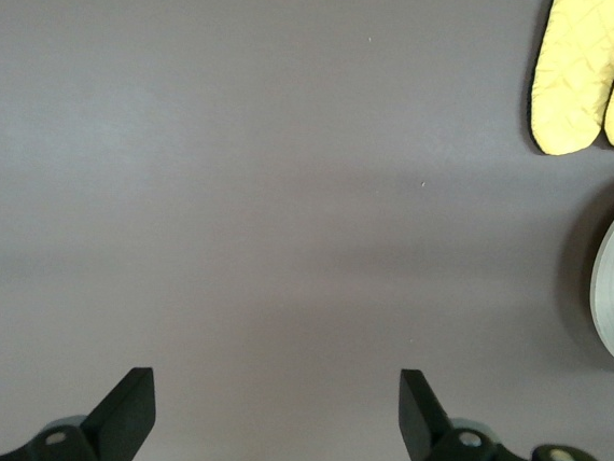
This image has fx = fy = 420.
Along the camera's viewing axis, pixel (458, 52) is 49.2 cm out.
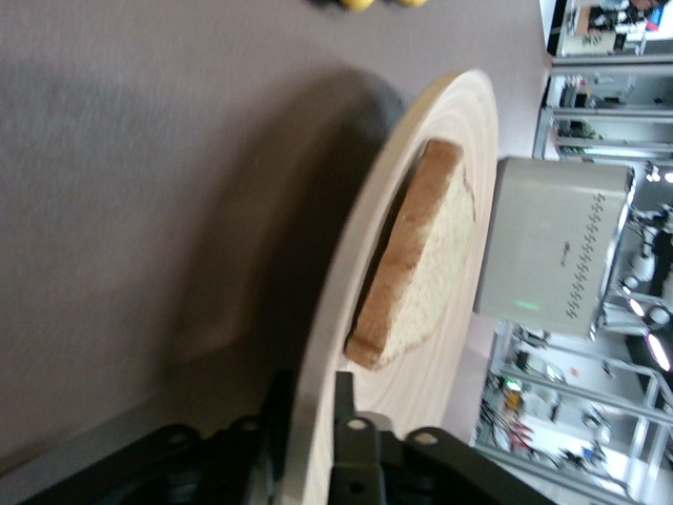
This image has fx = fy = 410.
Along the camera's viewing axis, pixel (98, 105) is 9.6 cm out.
